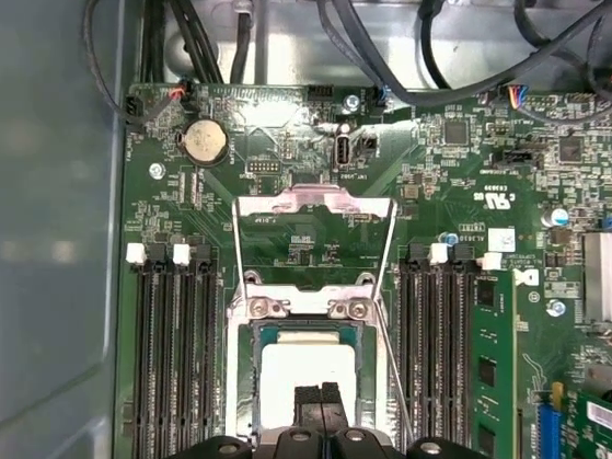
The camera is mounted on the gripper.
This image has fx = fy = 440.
Guess how far the cpu located at (279, 367) is from the lens. I need it in cm. -> 19.8 cm
Which one is closer up, the spot at pixel (318, 434) or the spot at pixel (533, 139)? -> the spot at pixel (318, 434)
what depth is the spot at pixel (342, 363) at
I need it in cm. -> 19.9 cm
Which one is farther, camera-wise: the spot at pixel (55, 406) or the spot at pixel (586, 170)? -> the spot at pixel (586, 170)
Compute the norm of the vector from the cpu located at (279, 367) to the spot at pixel (533, 139). I need it in cm. -> 16.6 cm
I need to know: is the spot at pixel (220, 356) over 9 cm from the camera? -> yes
